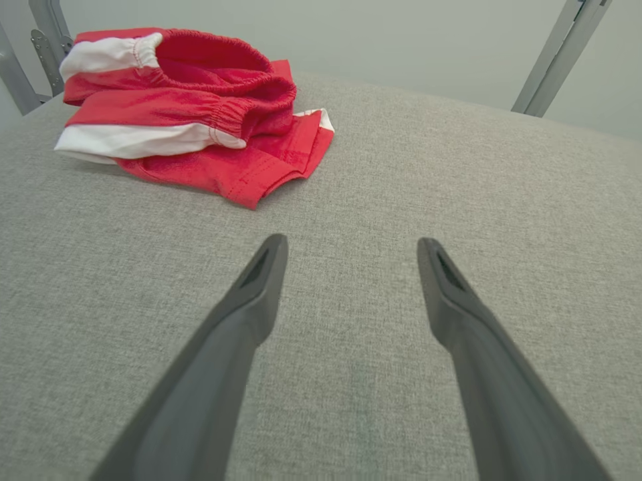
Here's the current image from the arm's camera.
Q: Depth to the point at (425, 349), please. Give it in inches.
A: 6 in
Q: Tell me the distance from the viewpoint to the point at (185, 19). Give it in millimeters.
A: 612 mm
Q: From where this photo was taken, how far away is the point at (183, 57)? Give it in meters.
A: 0.22 m
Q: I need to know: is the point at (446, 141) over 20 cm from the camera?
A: yes
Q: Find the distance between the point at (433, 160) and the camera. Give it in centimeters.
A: 26 cm
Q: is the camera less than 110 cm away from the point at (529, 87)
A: yes
